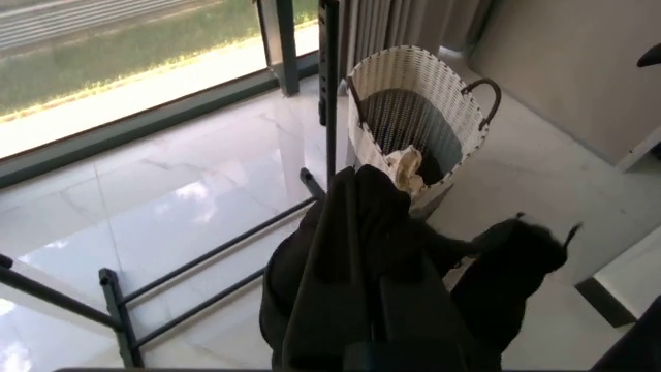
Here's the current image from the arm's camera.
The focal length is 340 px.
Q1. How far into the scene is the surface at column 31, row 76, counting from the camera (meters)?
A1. 1.105 m

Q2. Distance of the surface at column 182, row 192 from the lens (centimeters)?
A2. 124.4 cm

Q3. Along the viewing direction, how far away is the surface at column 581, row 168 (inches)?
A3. 53.2 in

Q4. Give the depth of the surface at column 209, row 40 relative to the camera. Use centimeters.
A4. 134.1 cm

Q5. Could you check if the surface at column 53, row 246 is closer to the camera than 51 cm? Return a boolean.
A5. false

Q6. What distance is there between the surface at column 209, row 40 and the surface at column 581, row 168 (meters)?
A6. 1.589 m

